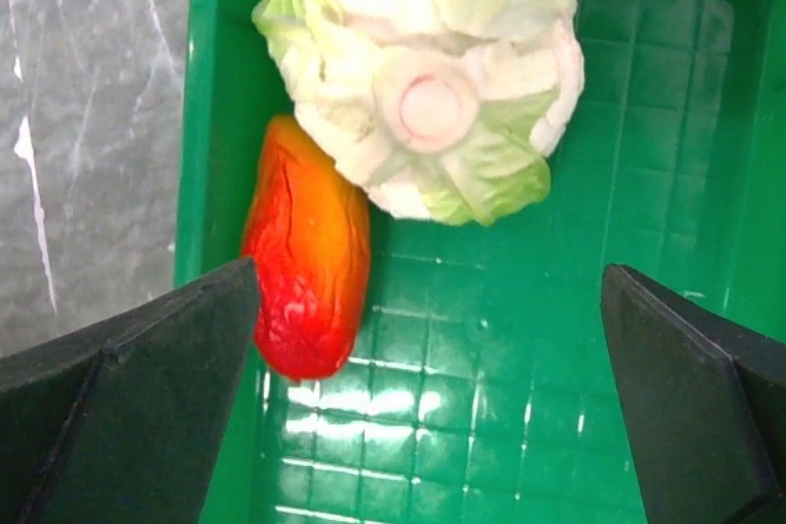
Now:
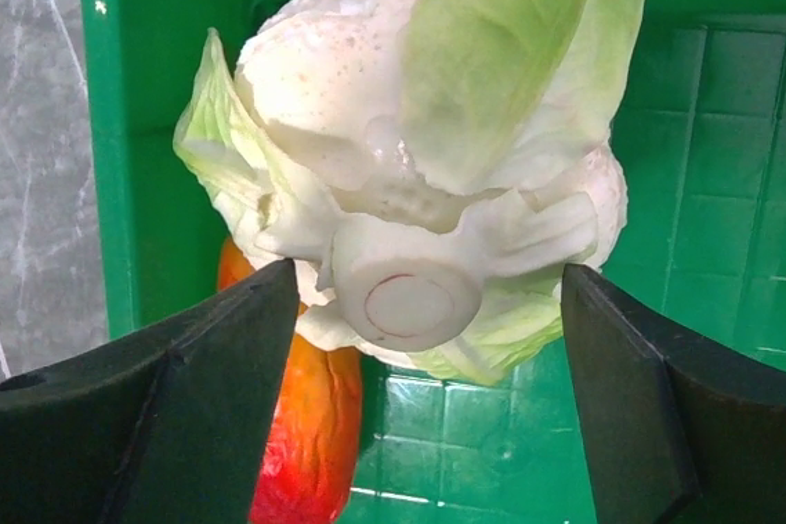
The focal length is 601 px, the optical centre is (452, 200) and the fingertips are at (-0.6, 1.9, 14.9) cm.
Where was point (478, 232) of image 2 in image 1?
[486, 63]
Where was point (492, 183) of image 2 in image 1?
[491, 32]
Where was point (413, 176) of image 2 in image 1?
[438, 25]
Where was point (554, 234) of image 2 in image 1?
[532, 74]
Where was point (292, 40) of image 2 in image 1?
out of view
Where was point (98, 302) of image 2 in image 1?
[140, 196]
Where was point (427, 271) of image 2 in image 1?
[445, 73]
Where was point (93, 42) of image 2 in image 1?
out of view
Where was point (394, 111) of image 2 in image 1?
out of view
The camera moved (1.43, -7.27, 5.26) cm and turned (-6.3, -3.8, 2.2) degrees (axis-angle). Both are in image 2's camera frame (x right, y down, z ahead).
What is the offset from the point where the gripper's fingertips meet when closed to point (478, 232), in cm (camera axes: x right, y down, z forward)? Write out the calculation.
Same point in image 1: (486, 63)
Lens distortion: small
Corrected for the turn = (486, 63) rotated by (6.3, 3.8, -2.2) degrees = (521, -12)
Parallax in y = -12 - 232 = -244 px
Pixels from centre = -12 - 200 = -212 px
Depth = (focal length * move down - pixels from centre * move ahead) / parallax = (601 * (-7.27) - (-212) * 5.26) / (-244) = (-4369.27 - (-1115.12)) / (-244) = -3254.15 / (-244) = 13.3 cm
Right of the camera = (x - centre x) * depth / focal length = (478 - 452) * 13.3 / 601 = 0.6 cm
Down from the camera = (y - centre y) * depth / focal length = (232 - 200) * 13.3 / 601 = 0.7 cm
From the fingertips = (right, down, depth) - fingertips = (0.6, 0.7, 13.3) - (-0.6, 1.9, 14.9) = (1.2, -1.2, -1.6) cm
Between the fingers? no
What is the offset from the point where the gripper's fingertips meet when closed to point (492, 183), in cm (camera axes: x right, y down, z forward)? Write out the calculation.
Same point in image 1: (491, 32)
Lens distortion: small
Corrected for the turn = (491, 32) rotated by (6.3, 3.8, -2.2) degrees = (525, -45)
Parallax in y = -45 - 183 = -228 px
Pixels from centre = -45 - 200 = -245 px
Depth = (focal length * move down - pixels from centre * move ahead) / parallax = (601 * (-7.27) - (-245) * 5.26) / (-228) = (-4369.27 - (-1288.7)) / (-228) = -3080.57 / (-228) = 13.5 cm
Right of the camera = (x - centre x) * depth / focal length = (492 - 452) * 13.5 / 601 = 0.9 cm
Down from the camera = (y - centre y) * depth / focal length = (183 - 200) * 13.5 / 601 = -0.4 cm
From the fingertips = (right, down, depth) - fingertips = (0.9, -0.4, 13.5) - (-0.6, 1.9, 14.9) = (1.5, -2.3, -1.4) cm
Between the fingers? no
